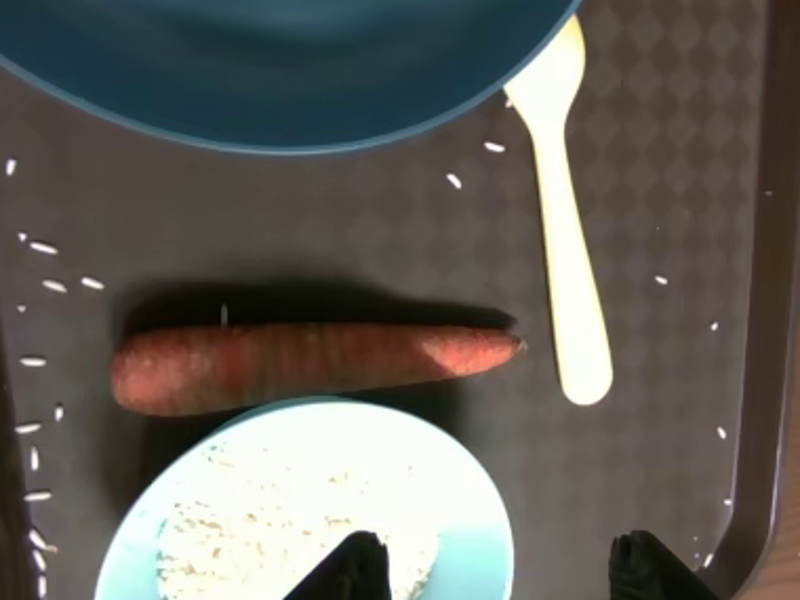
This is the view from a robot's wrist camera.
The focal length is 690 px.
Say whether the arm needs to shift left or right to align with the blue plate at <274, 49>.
left

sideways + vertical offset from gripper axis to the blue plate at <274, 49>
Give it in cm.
6.4 left and 5.7 up

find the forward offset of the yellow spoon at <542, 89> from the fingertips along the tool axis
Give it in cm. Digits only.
17.8

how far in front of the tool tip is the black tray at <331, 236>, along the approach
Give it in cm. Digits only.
14.5

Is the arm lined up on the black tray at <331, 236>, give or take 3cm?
no

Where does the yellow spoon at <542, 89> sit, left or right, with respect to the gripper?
right

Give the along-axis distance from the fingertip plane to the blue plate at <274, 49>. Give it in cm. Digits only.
14.6

